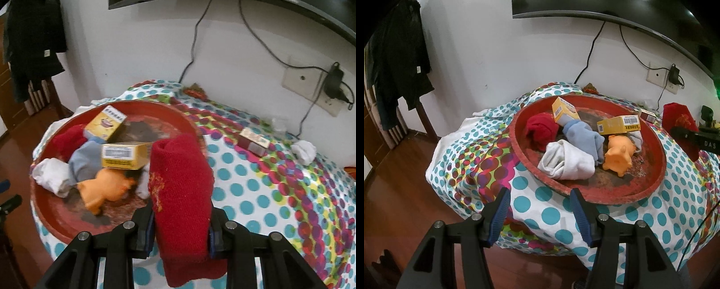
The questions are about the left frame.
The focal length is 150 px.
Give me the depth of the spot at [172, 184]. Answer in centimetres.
7.9 centimetres.
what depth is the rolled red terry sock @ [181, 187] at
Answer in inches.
3.1 inches.
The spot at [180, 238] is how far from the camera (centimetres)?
7.2 centimetres.
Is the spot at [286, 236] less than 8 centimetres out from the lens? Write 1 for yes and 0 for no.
0
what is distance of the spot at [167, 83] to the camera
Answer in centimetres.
44.3 centimetres.
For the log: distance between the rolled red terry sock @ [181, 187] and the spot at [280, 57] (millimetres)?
363 millimetres.
